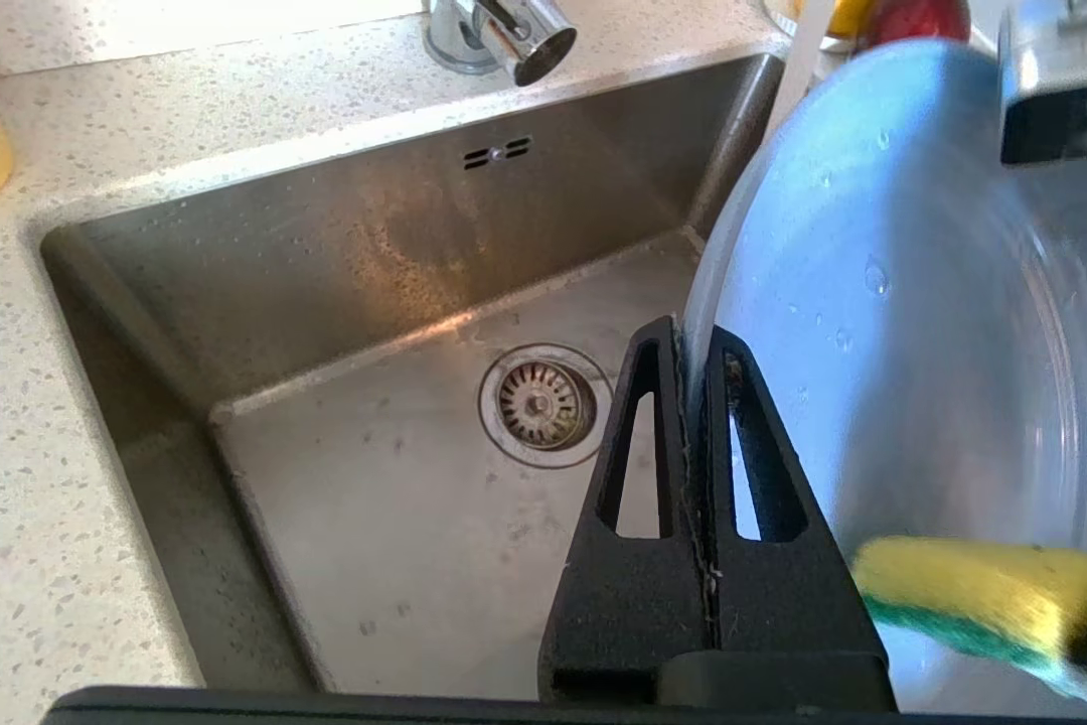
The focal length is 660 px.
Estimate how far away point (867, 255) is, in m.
0.221
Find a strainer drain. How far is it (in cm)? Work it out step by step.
Position in the image: (546, 389)
Opposite edges: (527, 463), (559, 345)
Span in pixels = √((559 − 527)² + (463 − 345)²) = 122 px
True span ≈ 10.7 cm
Depth = focal length × true span / span in pixels = 660 × 10.7 / 122 = 57.9 cm
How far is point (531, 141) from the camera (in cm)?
41.3
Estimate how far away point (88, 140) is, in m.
0.293
